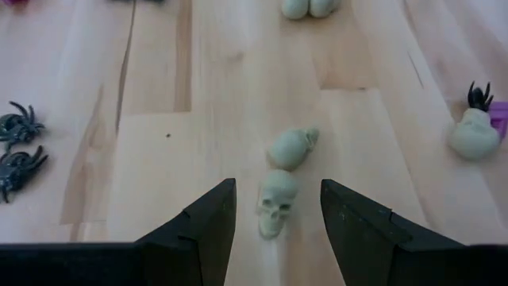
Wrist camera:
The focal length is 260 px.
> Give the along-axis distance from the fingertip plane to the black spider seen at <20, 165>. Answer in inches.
1.1
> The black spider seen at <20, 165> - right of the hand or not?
no
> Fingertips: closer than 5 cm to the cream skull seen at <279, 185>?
yes
